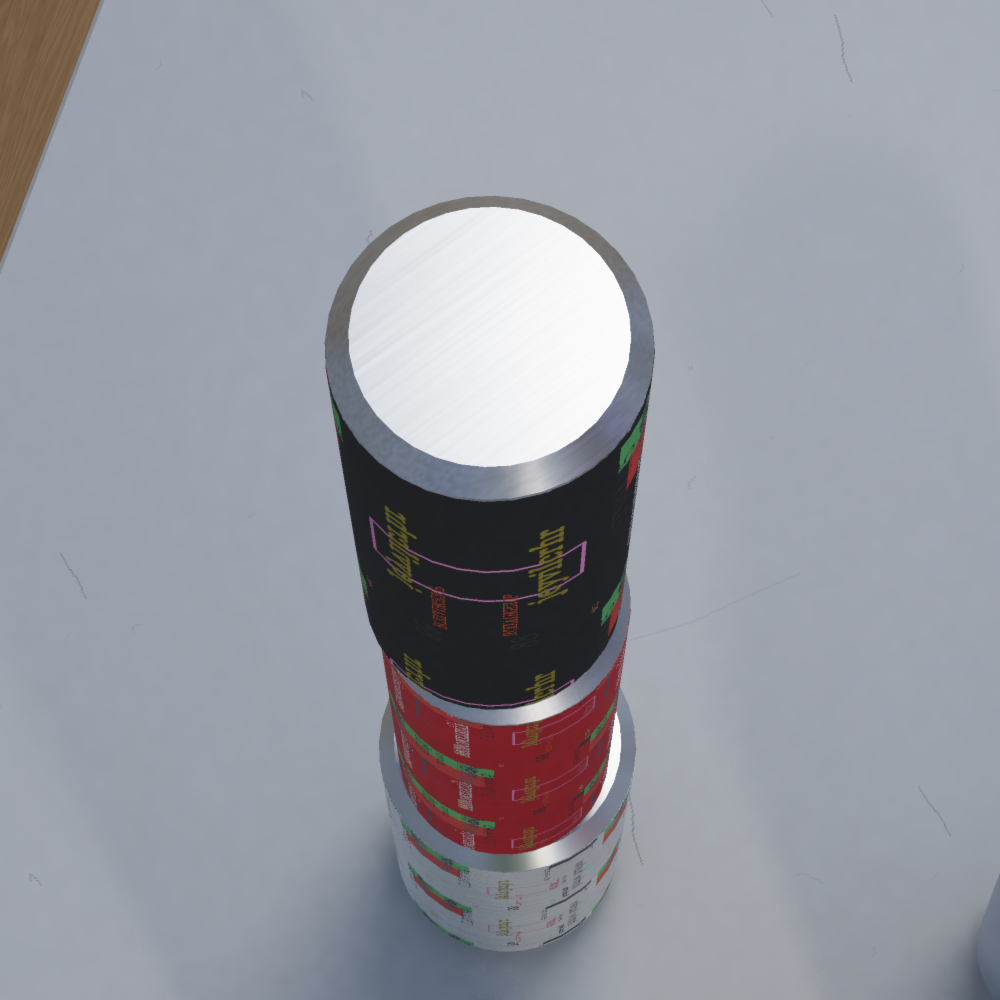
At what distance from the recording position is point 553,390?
416mm

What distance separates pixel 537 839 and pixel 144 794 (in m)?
0.186

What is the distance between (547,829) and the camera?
64.1 cm

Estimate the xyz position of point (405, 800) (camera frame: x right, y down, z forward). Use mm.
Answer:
(-24, 76, 669)

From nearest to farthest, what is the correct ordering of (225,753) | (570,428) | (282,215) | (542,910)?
(570,428)
(542,910)
(225,753)
(282,215)

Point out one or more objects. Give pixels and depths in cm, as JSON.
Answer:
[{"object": "can", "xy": [491, 443], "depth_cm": 41.3}]

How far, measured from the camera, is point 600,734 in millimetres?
591

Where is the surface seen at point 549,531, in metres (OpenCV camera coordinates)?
(0.008, 0.005, 0.434)

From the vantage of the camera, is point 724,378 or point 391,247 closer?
point 391,247

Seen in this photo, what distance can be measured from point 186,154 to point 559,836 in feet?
1.020

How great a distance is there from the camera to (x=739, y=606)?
2.666 feet

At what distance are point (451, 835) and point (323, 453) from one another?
0.207 metres

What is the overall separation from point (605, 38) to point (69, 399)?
21.5 cm

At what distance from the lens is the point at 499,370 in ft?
1.369

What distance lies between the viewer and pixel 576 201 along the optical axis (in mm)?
859

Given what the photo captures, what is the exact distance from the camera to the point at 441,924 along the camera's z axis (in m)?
0.765

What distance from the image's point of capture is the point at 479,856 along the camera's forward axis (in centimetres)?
66.4
